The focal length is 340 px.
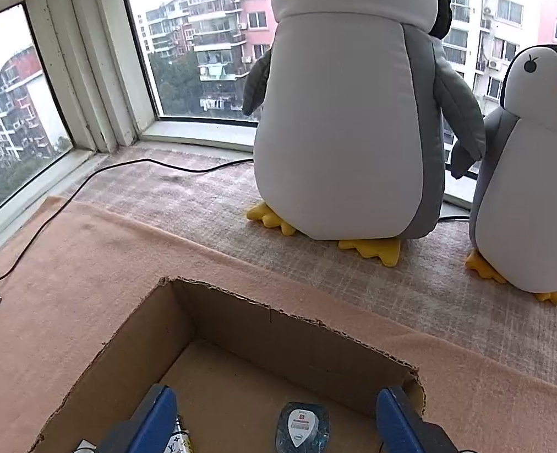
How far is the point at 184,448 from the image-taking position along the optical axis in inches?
6.20

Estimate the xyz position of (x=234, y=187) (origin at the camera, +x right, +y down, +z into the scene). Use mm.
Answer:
(-52, -47, 401)

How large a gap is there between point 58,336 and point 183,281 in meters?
0.163

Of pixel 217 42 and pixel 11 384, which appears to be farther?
pixel 217 42

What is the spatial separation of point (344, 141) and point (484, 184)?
0.122 m

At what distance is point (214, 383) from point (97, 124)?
0.486 metres

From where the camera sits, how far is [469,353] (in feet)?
0.685

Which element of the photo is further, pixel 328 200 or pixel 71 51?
pixel 71 51

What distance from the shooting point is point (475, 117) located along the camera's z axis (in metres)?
0.220

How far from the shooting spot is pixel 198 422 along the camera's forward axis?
0.186 meters

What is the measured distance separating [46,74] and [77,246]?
1.110 ft

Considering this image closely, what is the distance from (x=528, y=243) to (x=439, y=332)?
0.346ft

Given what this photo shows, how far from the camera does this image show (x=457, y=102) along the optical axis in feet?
0.721

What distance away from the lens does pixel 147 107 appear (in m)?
0.528

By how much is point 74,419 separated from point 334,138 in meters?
0.258

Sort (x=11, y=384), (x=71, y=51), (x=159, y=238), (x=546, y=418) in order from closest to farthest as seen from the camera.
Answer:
(x=546, y=418), (x=11, y=384), (x=159, y=238), (x=71, y=51)

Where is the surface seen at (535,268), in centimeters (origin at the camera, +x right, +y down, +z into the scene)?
(21.3, 2.2, 22.3)

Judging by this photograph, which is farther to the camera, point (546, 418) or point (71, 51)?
point (71, 51)

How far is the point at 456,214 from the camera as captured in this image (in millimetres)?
329

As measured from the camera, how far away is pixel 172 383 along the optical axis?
0.207 metres

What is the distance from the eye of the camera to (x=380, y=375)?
0.158m

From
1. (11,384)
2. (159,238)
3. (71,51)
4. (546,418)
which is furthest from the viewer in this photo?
(71,51)

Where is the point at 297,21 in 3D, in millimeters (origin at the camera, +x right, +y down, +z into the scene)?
(14, -155, 222)
